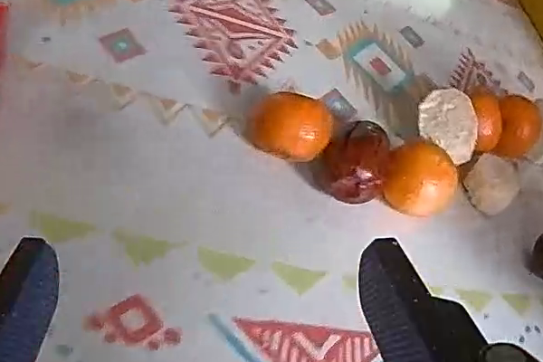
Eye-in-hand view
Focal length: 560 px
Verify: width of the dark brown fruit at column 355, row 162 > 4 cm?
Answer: nope
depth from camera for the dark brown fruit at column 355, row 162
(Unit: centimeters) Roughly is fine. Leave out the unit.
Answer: 22
